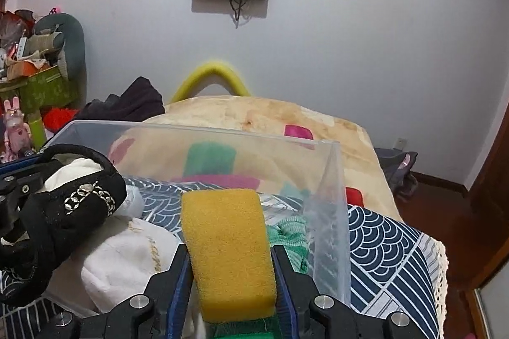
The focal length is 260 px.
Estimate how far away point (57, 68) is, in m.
1.222
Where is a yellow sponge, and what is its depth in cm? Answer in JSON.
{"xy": [223, 226], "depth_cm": 11.7}
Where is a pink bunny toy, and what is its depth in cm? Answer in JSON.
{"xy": [18, 133], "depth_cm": 77.5}
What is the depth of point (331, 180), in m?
0.169
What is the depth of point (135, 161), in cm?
24.0
